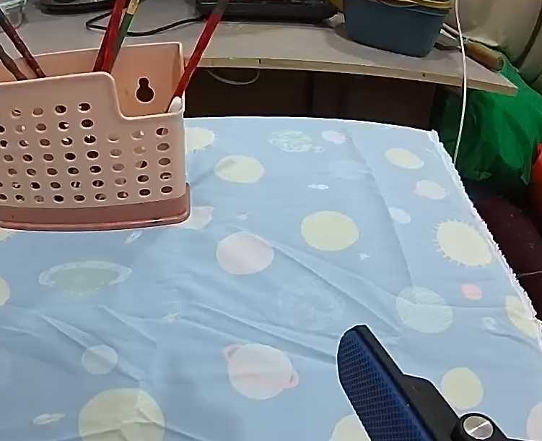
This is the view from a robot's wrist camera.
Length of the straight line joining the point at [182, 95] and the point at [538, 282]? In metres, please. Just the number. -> 0.785
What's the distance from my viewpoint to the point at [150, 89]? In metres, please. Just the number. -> 0.367
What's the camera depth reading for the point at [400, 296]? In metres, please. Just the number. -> 0.345
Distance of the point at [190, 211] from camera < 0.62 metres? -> yes
